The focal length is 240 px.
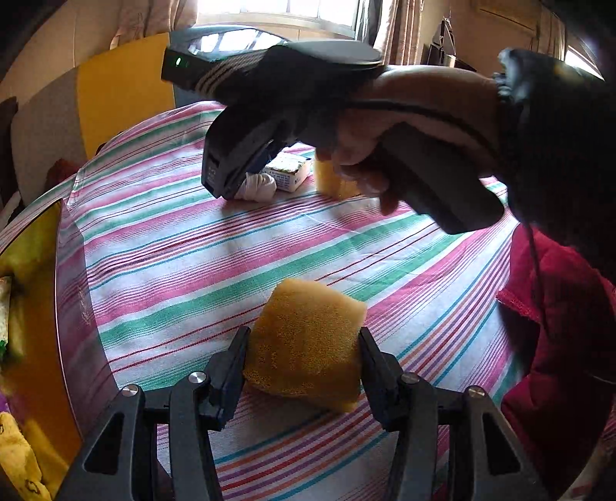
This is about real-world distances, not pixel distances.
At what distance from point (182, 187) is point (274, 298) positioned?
0.21m

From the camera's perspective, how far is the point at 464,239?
227 mm

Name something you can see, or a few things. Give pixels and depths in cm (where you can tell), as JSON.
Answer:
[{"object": "tissue pack", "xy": [289, 175], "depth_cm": 23.5}, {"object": "yellow sponge", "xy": [304, 343], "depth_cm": 10.7}, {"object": "striped tablecloth", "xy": [193, 262], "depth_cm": 17.3}, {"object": "white cord", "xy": [258, 187]}, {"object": "red garment", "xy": [558, 347]}]

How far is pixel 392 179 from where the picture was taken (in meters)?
0.11

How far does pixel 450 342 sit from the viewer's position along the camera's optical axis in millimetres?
143

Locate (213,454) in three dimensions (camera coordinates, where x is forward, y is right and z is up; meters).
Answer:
(0.087, -0.045, -0.094)

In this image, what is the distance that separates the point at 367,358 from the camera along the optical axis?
95 millimetres

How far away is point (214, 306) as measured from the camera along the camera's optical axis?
150mm

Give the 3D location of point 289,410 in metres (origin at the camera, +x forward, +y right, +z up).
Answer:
(0.110, -0.007, -0.074)

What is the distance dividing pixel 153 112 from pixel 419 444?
38.84 inches

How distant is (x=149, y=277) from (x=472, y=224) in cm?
21.4

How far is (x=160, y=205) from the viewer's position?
0.22 metres

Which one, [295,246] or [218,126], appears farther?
[295,246]

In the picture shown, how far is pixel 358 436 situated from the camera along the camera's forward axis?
10.1 centimetres

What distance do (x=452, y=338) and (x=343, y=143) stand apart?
151 mm

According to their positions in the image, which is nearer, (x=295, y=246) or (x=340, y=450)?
(x=340, y=450)

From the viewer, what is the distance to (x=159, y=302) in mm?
145

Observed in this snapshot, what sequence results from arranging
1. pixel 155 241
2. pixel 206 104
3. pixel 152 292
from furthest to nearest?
pixel 206 104 > pixel 155 241 > pixel 152 292
